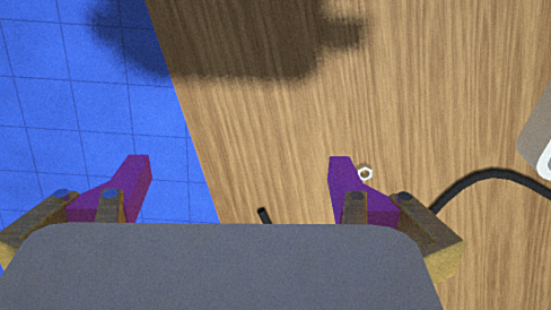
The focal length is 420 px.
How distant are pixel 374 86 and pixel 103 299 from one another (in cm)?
21.2

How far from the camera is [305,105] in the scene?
264mm

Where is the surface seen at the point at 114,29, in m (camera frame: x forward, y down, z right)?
(0.241, -0.073, -0.094)

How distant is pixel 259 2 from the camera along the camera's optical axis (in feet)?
0.76

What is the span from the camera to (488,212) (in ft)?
1.00

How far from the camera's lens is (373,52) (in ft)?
0.81

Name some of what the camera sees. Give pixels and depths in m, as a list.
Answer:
- nut (367, 174): 0.286 m

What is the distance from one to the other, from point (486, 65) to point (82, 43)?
0.24 metres

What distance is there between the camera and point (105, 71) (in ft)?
0.83

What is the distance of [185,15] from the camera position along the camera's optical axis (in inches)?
9.29

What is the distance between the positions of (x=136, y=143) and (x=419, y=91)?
0.18 metres

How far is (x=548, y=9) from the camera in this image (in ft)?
0.76

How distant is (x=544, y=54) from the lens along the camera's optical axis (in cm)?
24.4

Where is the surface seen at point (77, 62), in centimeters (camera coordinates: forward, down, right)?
(25.2, -5.6, -12.0)
